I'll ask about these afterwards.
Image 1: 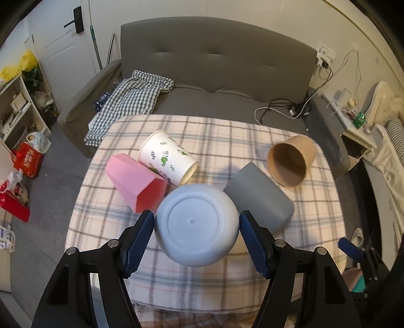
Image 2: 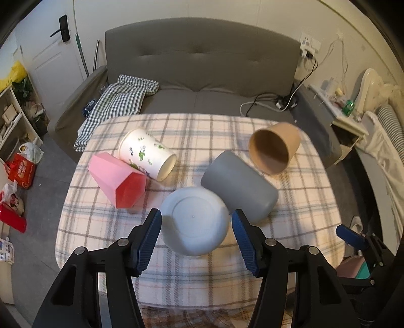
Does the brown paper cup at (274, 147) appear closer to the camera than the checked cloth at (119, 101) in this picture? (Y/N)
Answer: Y.
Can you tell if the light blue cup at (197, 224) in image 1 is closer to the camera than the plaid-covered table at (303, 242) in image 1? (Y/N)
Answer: Y.
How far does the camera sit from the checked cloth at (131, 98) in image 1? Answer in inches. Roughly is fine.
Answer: 25
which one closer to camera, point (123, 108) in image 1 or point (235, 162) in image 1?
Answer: point (235, 162) in image 1
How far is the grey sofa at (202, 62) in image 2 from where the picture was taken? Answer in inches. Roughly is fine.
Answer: 27
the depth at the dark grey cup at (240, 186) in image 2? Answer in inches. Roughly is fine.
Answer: 8
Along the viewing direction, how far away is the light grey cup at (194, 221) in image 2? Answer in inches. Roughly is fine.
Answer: 5
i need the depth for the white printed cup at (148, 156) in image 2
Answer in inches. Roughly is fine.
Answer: 9
